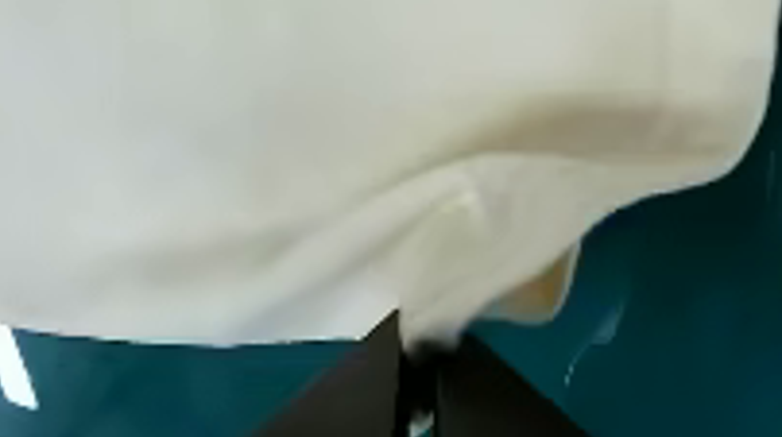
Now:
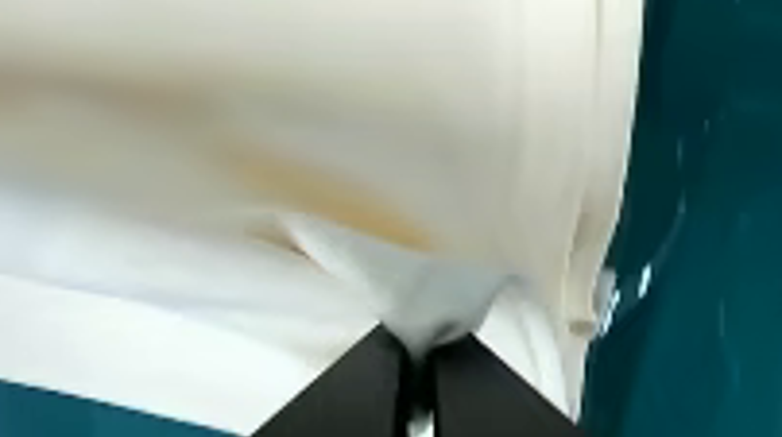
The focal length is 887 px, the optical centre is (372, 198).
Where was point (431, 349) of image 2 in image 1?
on the gripper
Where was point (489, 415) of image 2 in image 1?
on the gripper
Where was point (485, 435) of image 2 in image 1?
on the gripper
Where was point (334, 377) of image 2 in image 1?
on the gripper
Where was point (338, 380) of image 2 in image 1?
on the gripper
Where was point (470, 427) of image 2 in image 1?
on the gripper
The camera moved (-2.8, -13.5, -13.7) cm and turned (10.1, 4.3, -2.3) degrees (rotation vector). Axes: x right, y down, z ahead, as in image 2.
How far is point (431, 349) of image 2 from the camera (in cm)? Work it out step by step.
In image 1: it moves with the camera, so can't triangulate
Depth ≈ 14.7 cm
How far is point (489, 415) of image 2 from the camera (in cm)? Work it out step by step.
In image 1: it moves with the camera, so can't triangulate
Depth ≈ 12.0 cm
